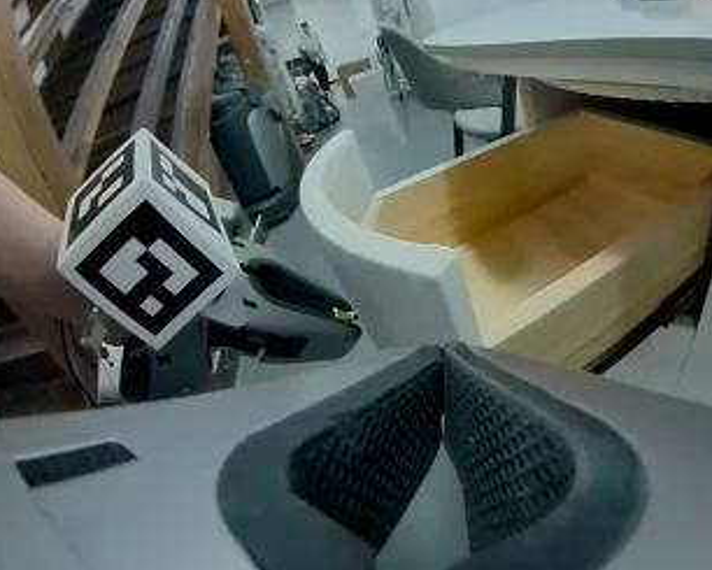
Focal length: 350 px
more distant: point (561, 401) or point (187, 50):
point (187, 50)
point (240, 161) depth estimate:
5.8 ft
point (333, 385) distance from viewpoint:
0.3 ft
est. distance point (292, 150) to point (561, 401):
7.6 ft
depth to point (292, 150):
7.1 ft
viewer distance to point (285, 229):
6.4 ft
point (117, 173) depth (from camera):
0.5 ft
